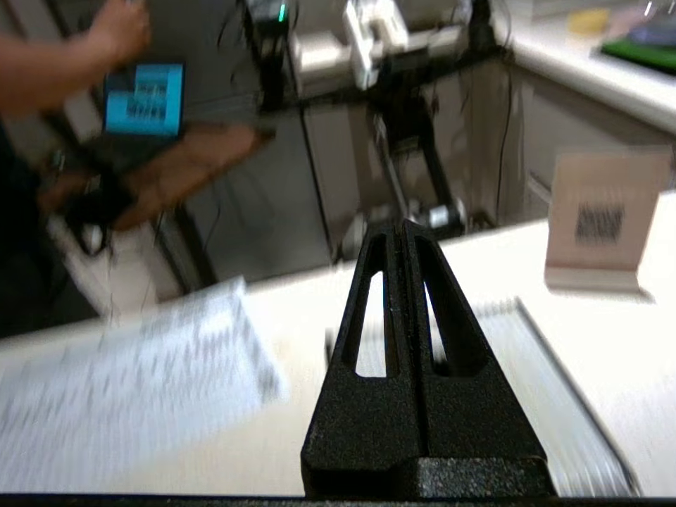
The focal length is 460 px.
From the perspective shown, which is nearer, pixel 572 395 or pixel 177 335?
pixel 572 395

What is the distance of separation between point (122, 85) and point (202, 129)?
0.269m

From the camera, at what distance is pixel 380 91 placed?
4.166ft

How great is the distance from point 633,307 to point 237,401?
1.391ft

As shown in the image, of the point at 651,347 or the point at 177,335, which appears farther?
the point at 177,335

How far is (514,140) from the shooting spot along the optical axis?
155.6 cm

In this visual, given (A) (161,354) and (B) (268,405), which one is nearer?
(B) (268,405)

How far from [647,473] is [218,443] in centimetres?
35.5

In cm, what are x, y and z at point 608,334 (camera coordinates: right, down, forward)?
(27.4, 8.2, 44.6)

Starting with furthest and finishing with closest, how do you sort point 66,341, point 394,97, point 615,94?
point 394,97 → point 615,94 → point 66,341

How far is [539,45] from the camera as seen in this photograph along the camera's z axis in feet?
4.272

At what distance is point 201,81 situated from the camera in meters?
1.347

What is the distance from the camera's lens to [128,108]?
4.438 ft

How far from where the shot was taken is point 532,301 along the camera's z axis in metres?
0.501

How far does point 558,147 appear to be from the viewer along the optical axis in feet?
4.219

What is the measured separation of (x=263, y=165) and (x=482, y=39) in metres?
0.850

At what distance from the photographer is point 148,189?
102.2 centimetres

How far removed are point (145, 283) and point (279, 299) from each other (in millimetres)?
1729

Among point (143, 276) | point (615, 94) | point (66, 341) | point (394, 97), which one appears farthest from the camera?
point (143, 276)

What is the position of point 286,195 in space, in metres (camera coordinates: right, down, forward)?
(-0.200, -0.227, 1.819)

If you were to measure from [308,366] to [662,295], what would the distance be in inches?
15.36

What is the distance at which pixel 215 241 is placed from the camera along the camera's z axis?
1858 millimetres

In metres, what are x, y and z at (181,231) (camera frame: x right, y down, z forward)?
(-0.478, -0.067, 1.427)
